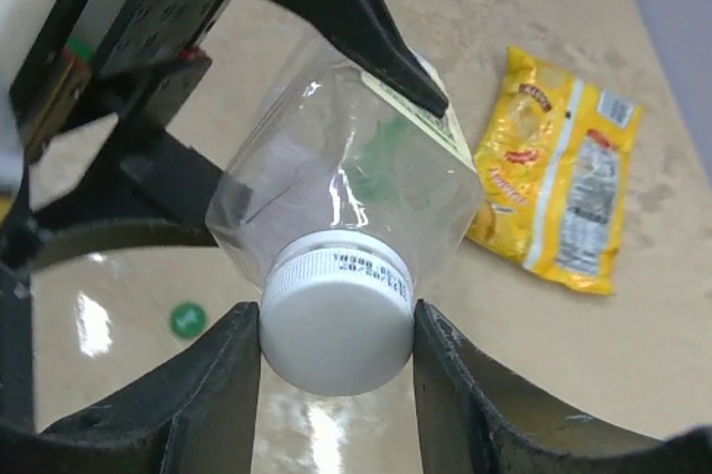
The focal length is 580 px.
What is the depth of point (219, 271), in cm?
52.0
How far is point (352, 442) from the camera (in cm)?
49.0
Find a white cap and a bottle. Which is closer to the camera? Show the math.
White cap: pixel (336, 313), depth ≈ 13.8 cm
Bottle: pixel (349, 196), depth ≈ 16.9 cm
Depths: 13.8 < 16.9
Closer: white cap
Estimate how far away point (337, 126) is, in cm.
17.8
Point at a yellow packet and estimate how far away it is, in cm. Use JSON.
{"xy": [557, 142], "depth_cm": 58.8}
